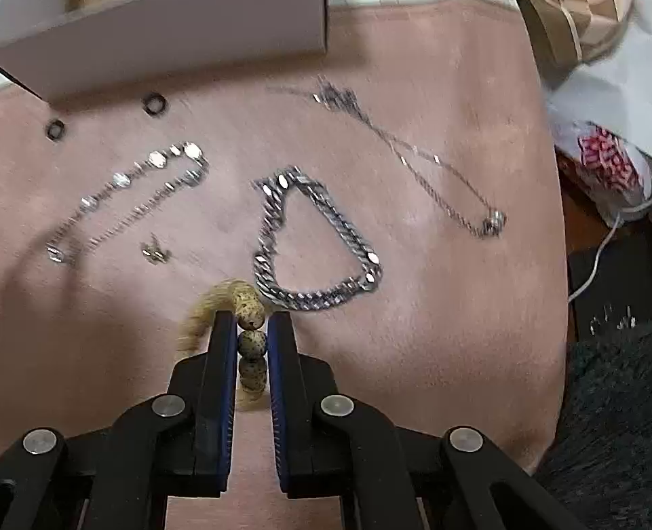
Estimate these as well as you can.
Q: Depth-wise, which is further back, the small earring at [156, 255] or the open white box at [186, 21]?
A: The more distant is the small earring.
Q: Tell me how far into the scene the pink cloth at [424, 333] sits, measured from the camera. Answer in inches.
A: Roughly 8.0 inches from the viewpoint.
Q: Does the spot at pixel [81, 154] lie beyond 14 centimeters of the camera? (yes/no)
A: yes
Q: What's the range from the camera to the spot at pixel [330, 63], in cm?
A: It's about 21.5 centimeters away.
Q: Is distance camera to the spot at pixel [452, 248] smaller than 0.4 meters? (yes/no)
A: yes
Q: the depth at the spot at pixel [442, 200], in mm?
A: The depth is 209 millimeters.
